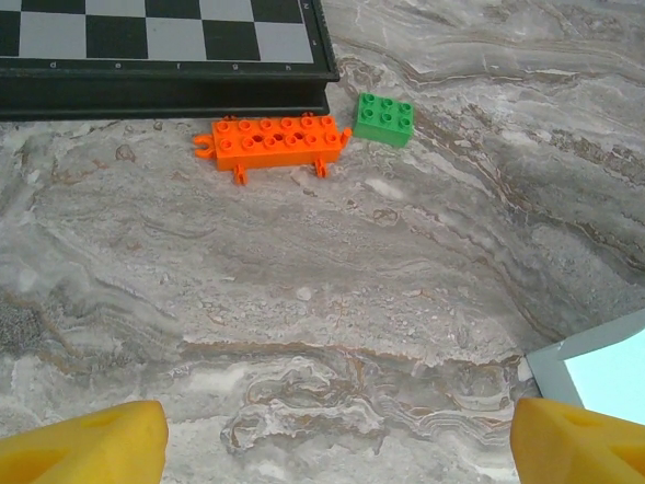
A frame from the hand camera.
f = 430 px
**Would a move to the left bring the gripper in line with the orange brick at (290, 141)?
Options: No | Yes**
Yes

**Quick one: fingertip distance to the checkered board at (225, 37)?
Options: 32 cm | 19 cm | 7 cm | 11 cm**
32 cm

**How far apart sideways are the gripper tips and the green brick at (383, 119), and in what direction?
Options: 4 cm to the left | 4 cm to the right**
4 cm to the right

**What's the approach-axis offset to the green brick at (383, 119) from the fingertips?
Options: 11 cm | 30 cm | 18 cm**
30 cm

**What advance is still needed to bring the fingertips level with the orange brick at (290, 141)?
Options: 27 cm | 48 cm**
27 cm

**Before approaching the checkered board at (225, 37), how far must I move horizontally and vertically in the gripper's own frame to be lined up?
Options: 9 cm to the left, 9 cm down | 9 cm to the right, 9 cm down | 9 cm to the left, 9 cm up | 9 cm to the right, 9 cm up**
9 cm to the left, 9 cm up

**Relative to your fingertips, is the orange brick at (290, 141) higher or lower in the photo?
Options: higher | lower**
higher

